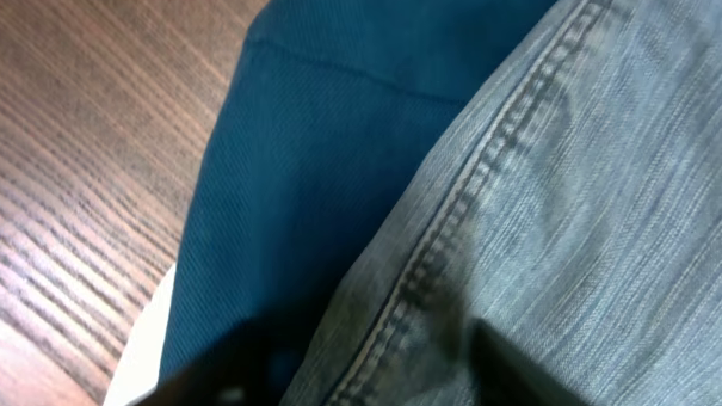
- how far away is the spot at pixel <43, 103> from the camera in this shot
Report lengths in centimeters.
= 11
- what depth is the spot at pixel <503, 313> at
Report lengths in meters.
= 0.11
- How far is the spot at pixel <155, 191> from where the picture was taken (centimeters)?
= 11
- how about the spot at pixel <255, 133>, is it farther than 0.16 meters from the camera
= No
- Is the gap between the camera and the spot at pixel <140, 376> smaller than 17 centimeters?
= Yes
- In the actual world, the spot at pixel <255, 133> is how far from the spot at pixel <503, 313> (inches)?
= 3
